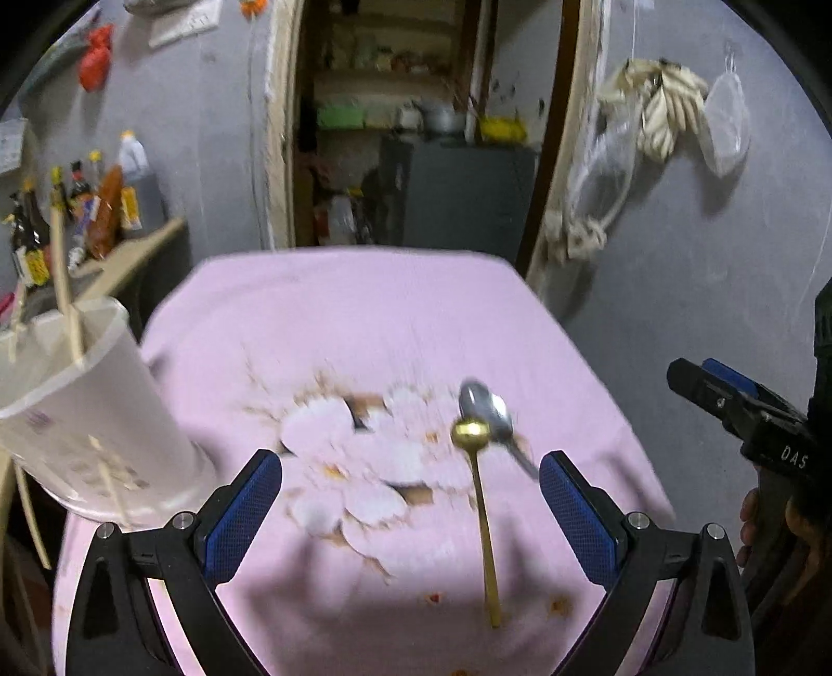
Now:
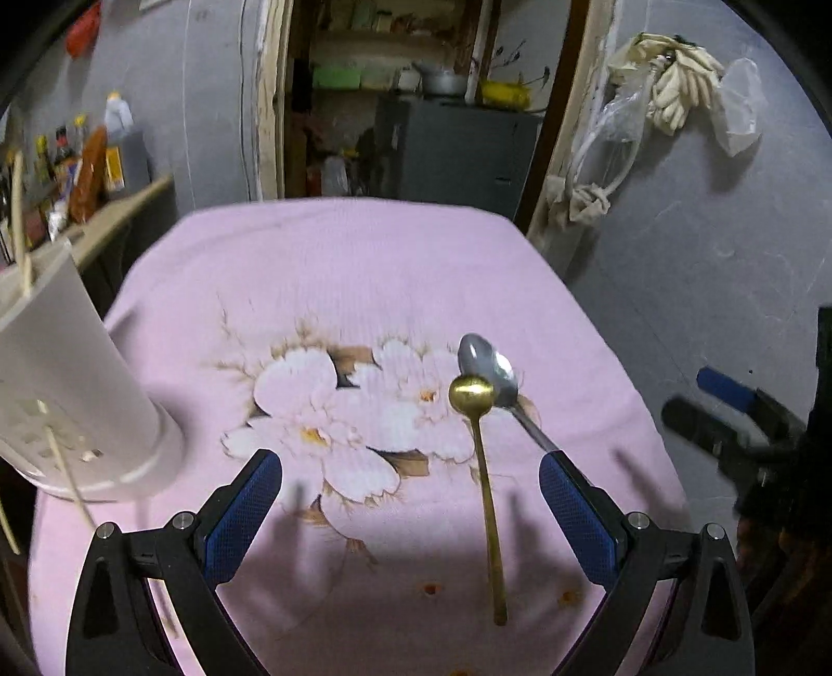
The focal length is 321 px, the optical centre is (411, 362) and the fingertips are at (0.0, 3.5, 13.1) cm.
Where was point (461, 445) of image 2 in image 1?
[461, 477]
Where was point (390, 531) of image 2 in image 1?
[400, 550]
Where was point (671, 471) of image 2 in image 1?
[660, 492]
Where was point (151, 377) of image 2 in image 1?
[184, 418]
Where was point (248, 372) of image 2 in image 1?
[274, 416]
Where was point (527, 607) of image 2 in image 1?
[520, 613]
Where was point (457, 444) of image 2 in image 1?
[458, 477]
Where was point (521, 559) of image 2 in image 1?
[515, 574]
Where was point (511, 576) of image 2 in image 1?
[505, 587]
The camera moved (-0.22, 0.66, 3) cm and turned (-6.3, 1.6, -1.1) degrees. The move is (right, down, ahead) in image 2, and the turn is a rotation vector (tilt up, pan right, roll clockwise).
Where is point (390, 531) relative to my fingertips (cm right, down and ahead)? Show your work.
Match in image 1: (400, 550)
Lens distortion: too large to triangulate
Depth ≈ 13.4 cm
Right of the camera ≈ -1.0 cm
Down from the camera ≈ 7.8 cm
Offset = (right, down, depth) − fingertips = (-1.0, 7.8, 13.4) − (0.0, 3.5, 13.1) = (-1.0, 4.3, 0.3) cm
Between the fingers? no
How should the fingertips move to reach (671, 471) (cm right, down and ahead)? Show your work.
Match in image 1: (660, 492)
Lens distortion: too large to triangulate
Depth ≈ 17.1 cm
Right of the camera ≈ 19.5 cm
Down from the camera ≈ 8.2 cm
Offset = (right, down, depth) − fingertips = (19.5, 8.2, 17.1) − (0.0, 3.5, 13.1) = (19.5, 4.7, 4.0) cm
Between the fingers? no
